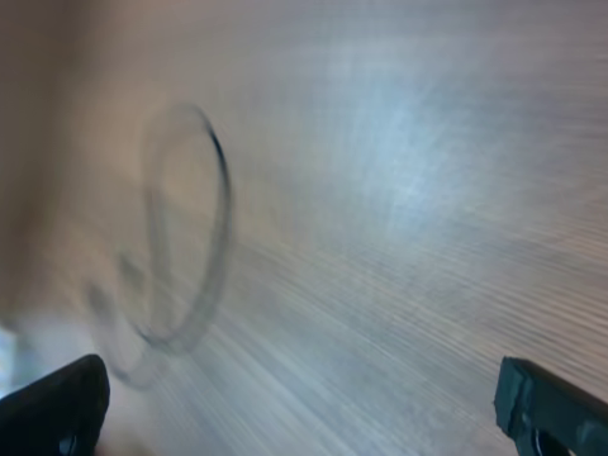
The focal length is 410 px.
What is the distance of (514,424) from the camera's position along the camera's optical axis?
0.090 metres

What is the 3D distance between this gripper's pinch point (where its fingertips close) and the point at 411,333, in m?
0.136

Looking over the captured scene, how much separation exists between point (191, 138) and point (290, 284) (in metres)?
0.226

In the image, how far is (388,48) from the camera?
0.244m

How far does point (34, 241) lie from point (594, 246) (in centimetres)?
98.1

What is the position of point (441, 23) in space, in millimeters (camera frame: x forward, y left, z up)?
(218, -74, 110)

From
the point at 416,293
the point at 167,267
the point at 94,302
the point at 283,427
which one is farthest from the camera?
the point at 94,302

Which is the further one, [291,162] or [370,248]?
[291,162]

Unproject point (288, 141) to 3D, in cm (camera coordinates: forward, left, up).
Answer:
(31.1, 1.2, 6.5)

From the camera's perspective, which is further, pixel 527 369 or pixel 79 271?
pixel 79 271

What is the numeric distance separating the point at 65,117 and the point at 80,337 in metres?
0.454

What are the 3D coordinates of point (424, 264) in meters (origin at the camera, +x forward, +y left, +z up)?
(0.214, -0.063, -0.019)

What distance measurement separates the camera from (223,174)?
1.249 feet

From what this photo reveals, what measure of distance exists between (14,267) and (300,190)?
826 millimetres

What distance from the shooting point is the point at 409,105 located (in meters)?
0.229

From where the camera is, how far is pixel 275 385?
0.300 metres

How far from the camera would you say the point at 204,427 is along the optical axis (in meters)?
0.374

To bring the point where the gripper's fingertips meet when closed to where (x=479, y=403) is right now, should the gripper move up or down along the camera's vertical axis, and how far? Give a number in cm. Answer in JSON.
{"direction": "down", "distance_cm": 4.6}

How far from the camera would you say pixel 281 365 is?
29.7 cm

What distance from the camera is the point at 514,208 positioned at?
0.182m

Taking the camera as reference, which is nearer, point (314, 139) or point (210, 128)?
point (314, 139)

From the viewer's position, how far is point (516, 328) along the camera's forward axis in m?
0.178

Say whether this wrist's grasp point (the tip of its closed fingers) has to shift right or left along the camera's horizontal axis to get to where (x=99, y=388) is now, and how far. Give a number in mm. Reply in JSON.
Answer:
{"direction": "left", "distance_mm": 46}

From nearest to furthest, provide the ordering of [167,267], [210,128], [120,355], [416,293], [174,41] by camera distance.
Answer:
[416,293]
[210,128]
[167,267]
[174,41]
[120,355]

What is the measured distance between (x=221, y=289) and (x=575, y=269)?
0.914 feet

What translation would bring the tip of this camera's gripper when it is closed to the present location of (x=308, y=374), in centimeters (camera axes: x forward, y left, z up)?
(18.0, -0.2, -6.3)

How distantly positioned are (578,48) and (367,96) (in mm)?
114
